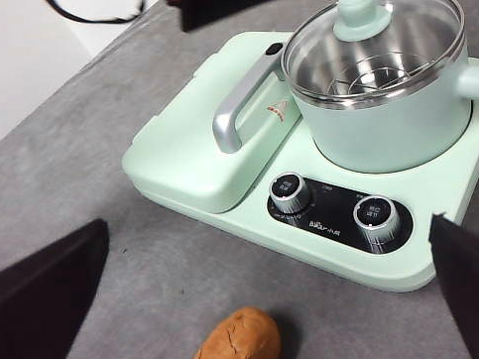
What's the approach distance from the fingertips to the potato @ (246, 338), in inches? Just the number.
6.1
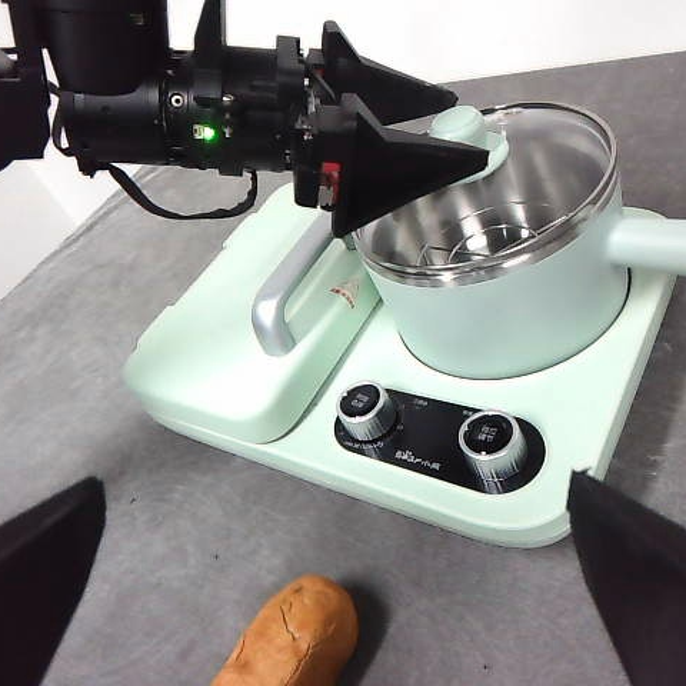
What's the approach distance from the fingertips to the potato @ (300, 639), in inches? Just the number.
6.1
